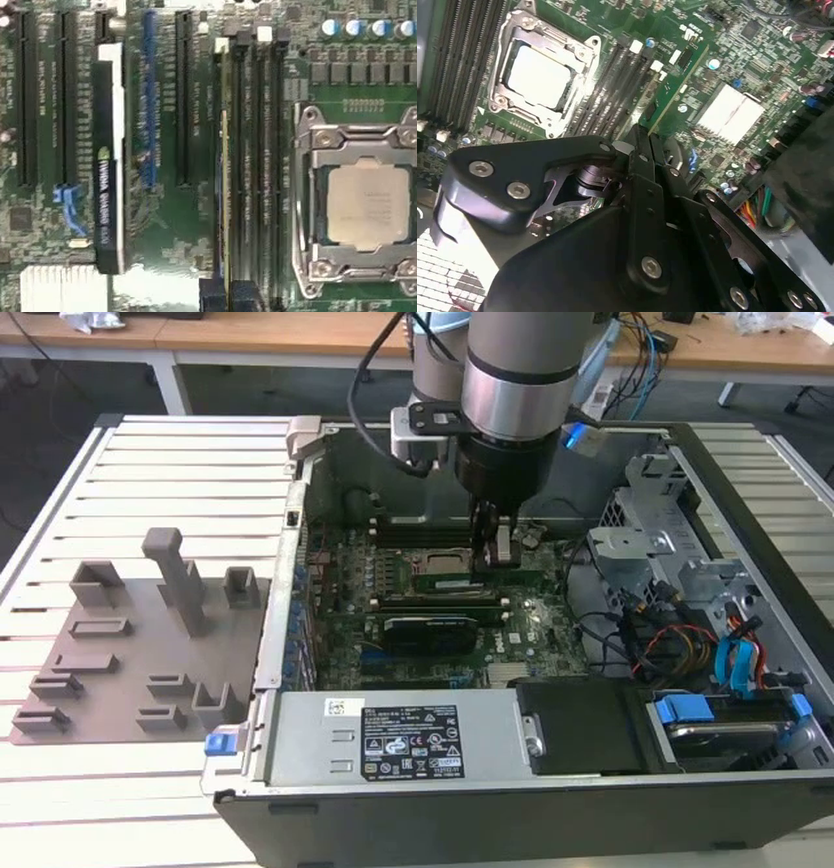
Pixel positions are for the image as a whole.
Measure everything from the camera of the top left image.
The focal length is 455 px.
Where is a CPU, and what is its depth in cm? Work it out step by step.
Position in the image: (364, 205)
Edges: (369, 159), (369, 250)
Span in pixels = 250 - 159 = 91 px
Physical span ≈ 4.8 cm
Distance from the camera = focal length × physical span / span in pixels = 455 × 4.8 / 91 = 24.0 cm
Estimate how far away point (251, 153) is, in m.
0.238
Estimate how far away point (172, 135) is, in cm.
23.8
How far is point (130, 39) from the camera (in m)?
0.167
